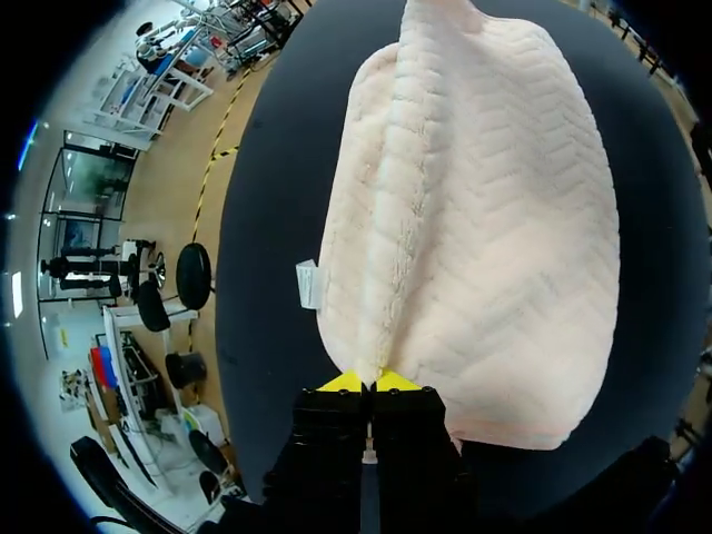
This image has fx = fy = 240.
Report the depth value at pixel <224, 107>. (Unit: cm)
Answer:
It's roughly 128.7 cm from the lens.
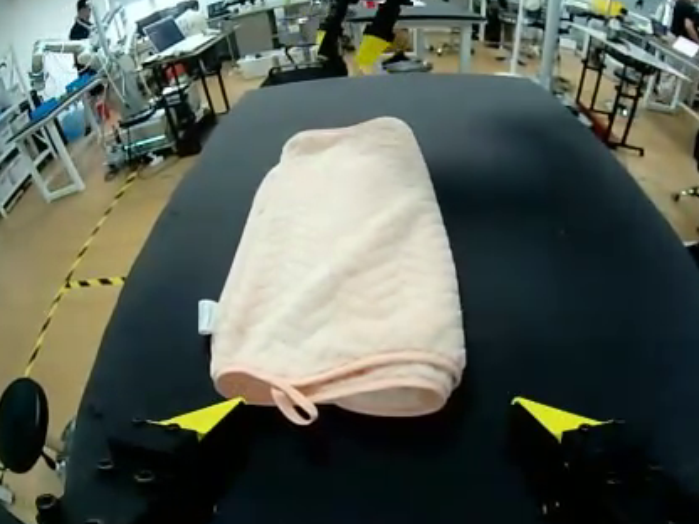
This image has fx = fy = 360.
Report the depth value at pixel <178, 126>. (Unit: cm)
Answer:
It's roughly 198.9 cm from the lens.
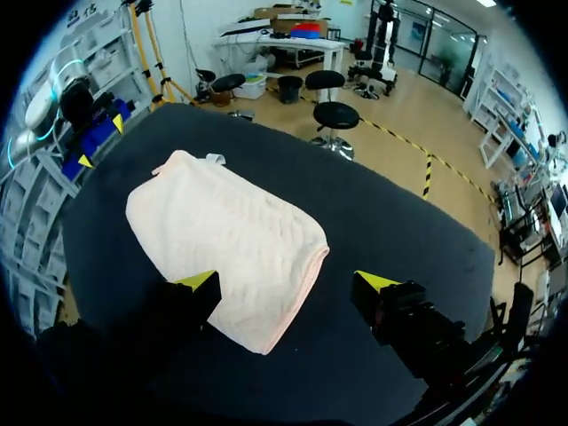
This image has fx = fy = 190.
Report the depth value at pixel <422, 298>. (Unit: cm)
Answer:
It's roughly 5.8 cm from the lens.
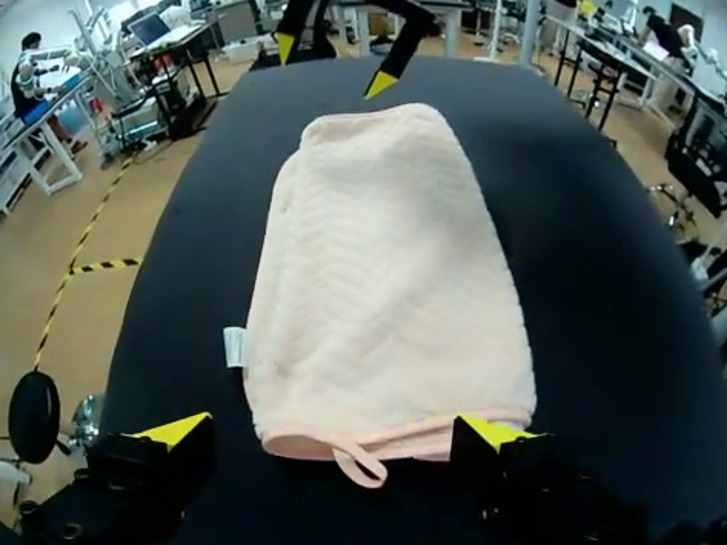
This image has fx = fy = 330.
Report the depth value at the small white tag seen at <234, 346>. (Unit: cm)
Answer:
It's roughly 22.9 cm from the lens.
